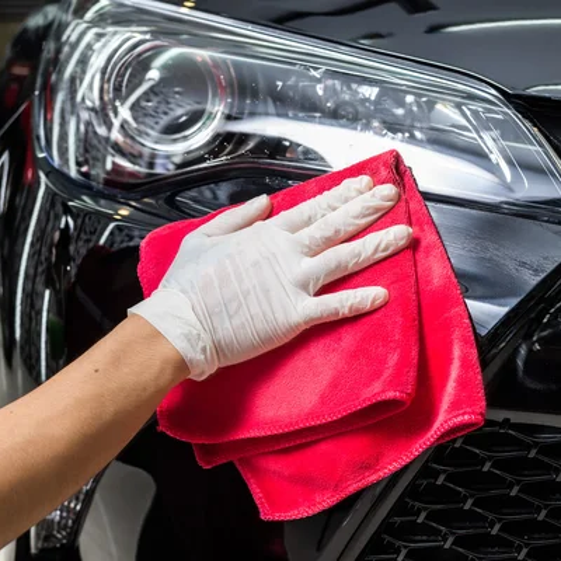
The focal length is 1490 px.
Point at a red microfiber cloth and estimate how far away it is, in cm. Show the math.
Location: (337, 370)
Opposite edges: (205, 466), (449, 267)
Apparent size = √((449 − 205)² + (466 − 267)²) = 315 px
Real size ≈ 21.8 cm
Depth = focal length × real size ÷ apparent size = 1490 × 21.8 ÷ 315 = 103.1 cm
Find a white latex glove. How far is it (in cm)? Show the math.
Location: (269, 275)
Opposite edges: (160, 331), (396, 199)
Apparent size = √((396 − 160)² + (331 − 199)²) = 270 px
Real size ≈ 19.6 cm
Depth = focal length × real size ÷ apparent size = 1490 × 19.6 ÷ 270 = 108.2 cm
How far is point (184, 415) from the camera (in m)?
1.077
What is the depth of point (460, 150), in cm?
108.7
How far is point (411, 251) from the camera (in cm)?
105.1
